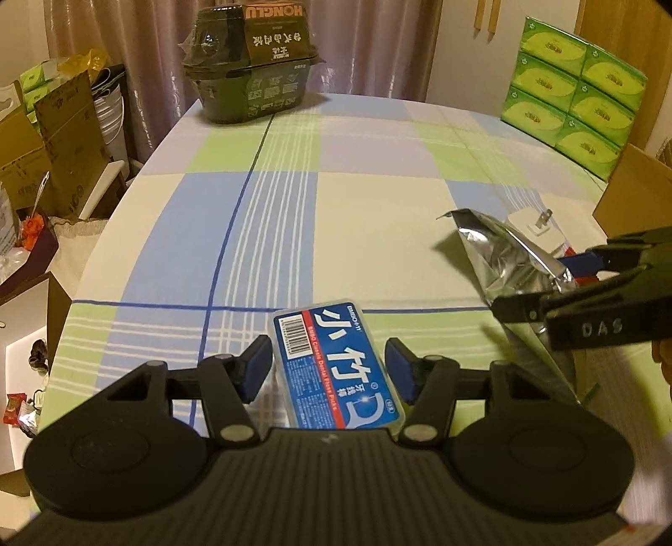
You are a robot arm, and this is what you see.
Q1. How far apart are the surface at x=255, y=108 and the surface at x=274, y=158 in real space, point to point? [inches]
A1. ~4.8 in

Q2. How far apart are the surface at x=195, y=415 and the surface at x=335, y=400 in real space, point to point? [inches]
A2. ~3.4 in

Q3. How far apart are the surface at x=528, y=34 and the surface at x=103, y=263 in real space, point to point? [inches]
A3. ~28.7 in

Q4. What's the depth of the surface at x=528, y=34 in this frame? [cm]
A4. ~37.2 cm

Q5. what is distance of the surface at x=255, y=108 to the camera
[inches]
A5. ~15.3 in

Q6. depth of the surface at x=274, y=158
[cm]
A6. ~33.4 cm

